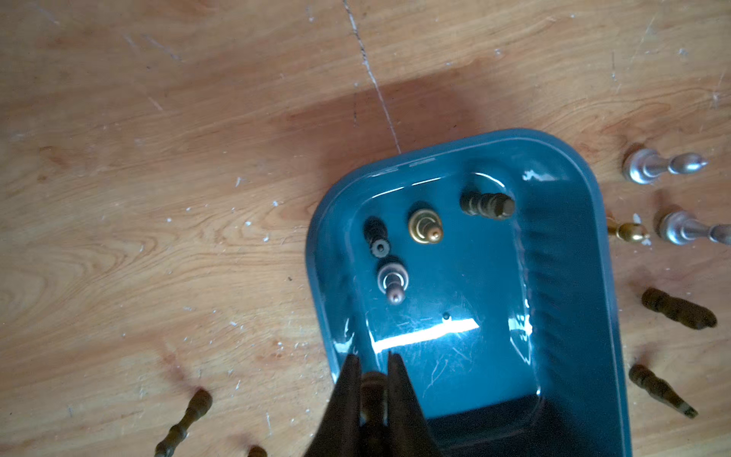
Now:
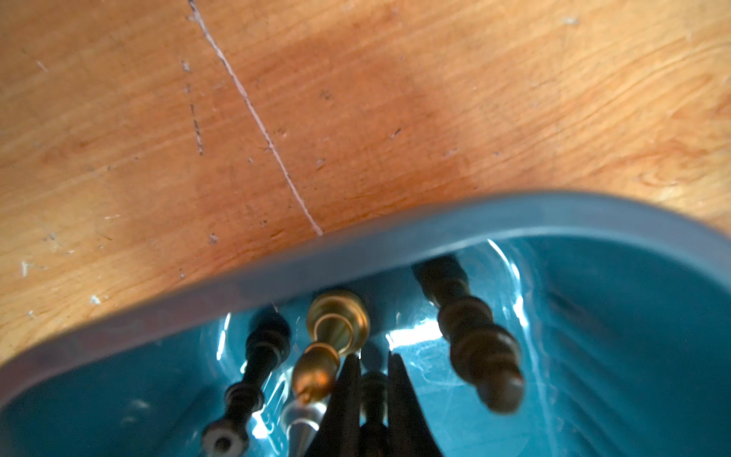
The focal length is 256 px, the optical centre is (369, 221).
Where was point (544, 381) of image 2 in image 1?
[520, 266]
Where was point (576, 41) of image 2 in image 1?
[538, 94]
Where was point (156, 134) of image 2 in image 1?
[333, 115]
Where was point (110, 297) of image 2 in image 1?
[284, 202]
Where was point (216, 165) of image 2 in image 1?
[361, 134]
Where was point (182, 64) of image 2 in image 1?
[354, 83]
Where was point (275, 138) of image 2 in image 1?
[394, 123]
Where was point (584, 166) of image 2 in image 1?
hidden
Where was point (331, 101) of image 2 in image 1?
[424, 109]
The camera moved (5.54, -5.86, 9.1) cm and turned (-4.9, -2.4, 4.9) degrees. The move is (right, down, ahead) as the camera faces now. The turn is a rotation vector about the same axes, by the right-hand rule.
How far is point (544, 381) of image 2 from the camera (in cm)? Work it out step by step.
In image 1: (520, 266)
Lens distortion: small, but non-square pixels can throw off triangulation
Depth ≈ 10.9 cm
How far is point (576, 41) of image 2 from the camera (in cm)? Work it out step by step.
In image 1: (538, 94)
Lens distortion: small, but non-square pixels can throw off triangulation
Depth ≈ 8.5 cm
